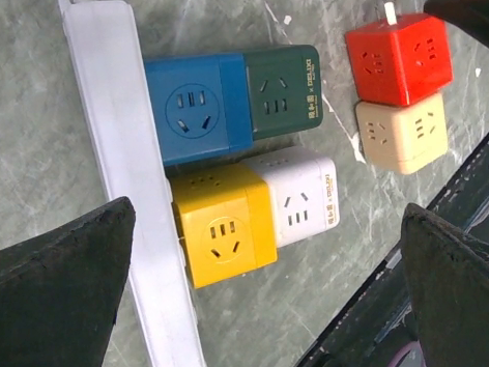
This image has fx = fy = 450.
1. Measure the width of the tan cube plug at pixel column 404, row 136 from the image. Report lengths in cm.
7.2 cm
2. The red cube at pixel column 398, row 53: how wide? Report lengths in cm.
7.9 cm
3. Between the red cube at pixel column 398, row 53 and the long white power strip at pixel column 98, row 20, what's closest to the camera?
the long white power strip
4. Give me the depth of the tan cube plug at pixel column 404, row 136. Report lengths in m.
0.364 m
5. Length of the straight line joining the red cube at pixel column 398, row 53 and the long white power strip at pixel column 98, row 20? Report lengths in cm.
21.5 cm
